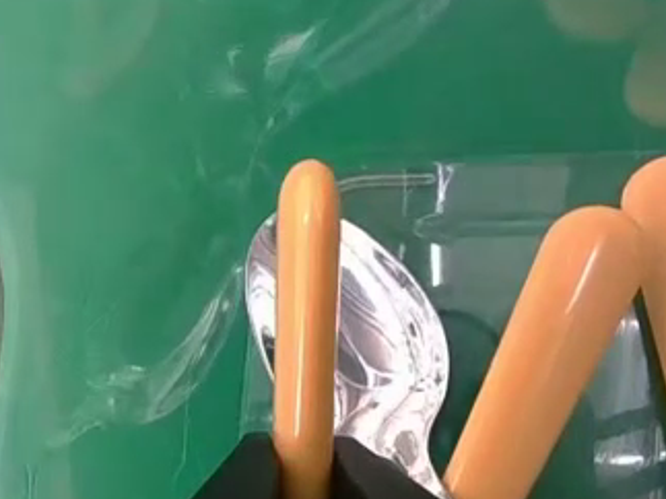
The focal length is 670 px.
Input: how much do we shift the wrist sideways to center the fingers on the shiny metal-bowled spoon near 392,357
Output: Right 2.2 centimetres
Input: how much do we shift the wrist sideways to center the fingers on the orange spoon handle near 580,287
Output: Right 5.8 centimetres
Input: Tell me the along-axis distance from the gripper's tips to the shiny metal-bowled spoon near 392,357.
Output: About 3.6 centimetres
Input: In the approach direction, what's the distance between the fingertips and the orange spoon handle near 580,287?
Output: About 3.4 centimetres
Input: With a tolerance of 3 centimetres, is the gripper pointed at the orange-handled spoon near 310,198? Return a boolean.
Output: False
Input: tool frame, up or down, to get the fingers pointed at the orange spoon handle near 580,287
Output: Up
